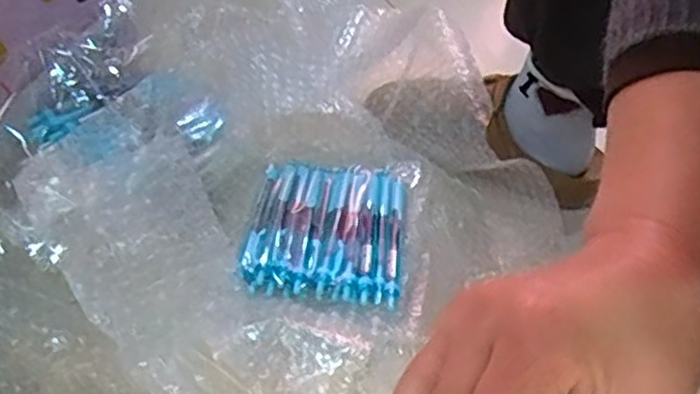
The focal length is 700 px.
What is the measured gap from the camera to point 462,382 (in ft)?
0.73

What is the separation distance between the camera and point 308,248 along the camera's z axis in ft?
1.89

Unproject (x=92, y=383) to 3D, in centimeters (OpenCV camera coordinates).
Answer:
(-17.7, 12.8, 48.2)

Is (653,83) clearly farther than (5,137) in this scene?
No

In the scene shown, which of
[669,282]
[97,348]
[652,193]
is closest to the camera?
[669,282]

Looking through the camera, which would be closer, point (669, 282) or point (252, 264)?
point (669, 282)

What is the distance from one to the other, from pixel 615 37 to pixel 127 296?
306 millimetres

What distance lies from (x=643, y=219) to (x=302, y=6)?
459mm

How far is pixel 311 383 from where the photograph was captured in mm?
489

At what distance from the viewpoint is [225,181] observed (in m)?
0.61

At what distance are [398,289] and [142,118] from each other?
0.766ft

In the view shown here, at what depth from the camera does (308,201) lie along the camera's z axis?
61.2 cm

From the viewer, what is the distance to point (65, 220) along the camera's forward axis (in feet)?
1.25

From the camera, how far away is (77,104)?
582mm

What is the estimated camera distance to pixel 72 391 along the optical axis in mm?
478

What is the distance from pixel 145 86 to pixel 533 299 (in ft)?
1.20

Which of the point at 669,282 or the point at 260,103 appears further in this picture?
the point at 260,103

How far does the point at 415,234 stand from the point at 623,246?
0.35 meters

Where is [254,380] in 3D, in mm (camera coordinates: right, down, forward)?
(-65, 125, 479)

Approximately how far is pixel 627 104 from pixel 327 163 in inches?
14.82

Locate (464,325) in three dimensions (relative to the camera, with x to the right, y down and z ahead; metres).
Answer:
(0.038, 0.042, 0.232)

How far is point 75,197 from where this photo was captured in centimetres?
37.9

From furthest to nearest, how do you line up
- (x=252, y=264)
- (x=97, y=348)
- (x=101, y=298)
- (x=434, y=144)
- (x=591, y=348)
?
1. (x=434, y=144)
2. (x=252, y=264)
3. (x=97, y=348)
4. (x=101, y=298)
5. (x=591, y=348)
